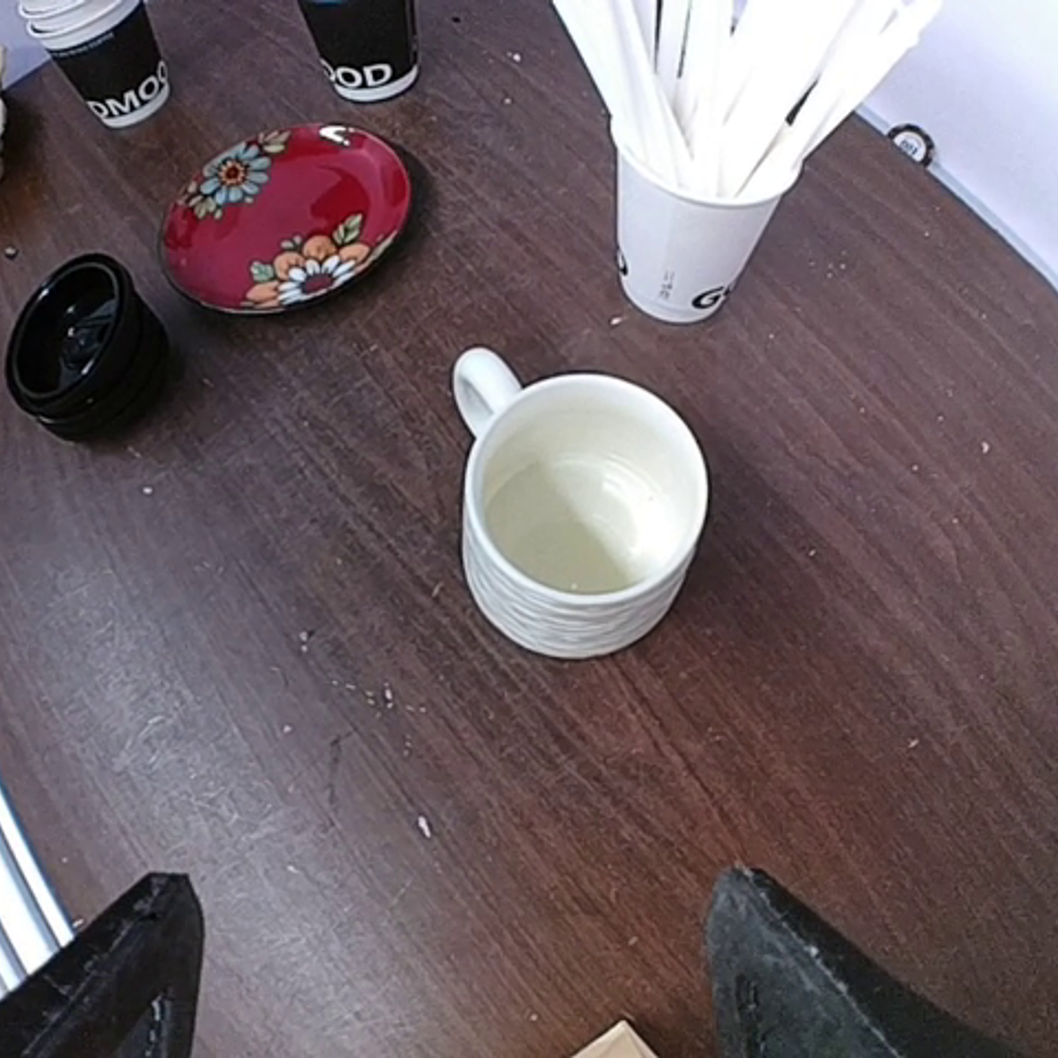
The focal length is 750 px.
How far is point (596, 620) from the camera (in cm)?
26.8
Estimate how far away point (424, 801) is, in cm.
31.4
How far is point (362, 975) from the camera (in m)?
0.289
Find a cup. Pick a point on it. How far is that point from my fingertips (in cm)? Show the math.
Where the fingertips would meet: at (453, 924), depth ~ 9.2 cm
Cup: at (585, 474), depth ~ 32.2 cm
Ahead = object depth - fingertip depth = 32.2 - 9.2 = 23.0 cm
Right of the fingertips ~ 6.1 cm
Down from the fingertips ~ -7.6 cm
Distance = sqrt(ahead**2 + right**2 + down**2) = sqrt(23.0**2 + 6.1**2 + (-7.6)**2) = 25.0 cm
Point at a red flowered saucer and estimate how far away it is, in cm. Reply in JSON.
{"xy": [294, 210], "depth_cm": 42.9}
